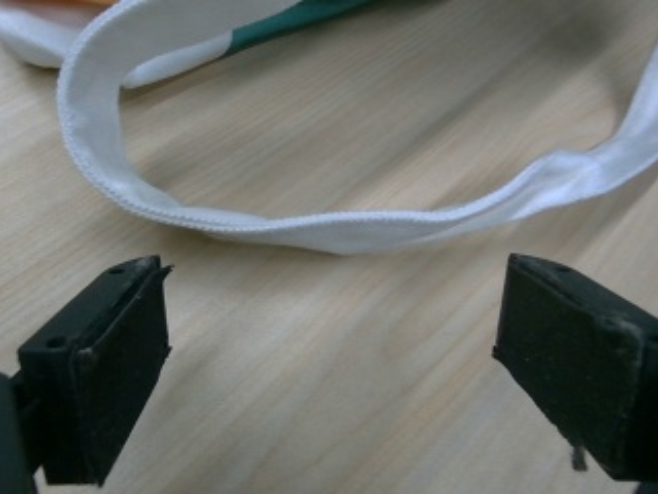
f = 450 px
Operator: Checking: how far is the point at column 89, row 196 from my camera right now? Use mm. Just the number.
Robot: 164
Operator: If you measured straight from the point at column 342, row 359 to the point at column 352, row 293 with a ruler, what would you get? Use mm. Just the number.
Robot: 25
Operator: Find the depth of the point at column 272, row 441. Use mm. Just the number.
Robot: 132
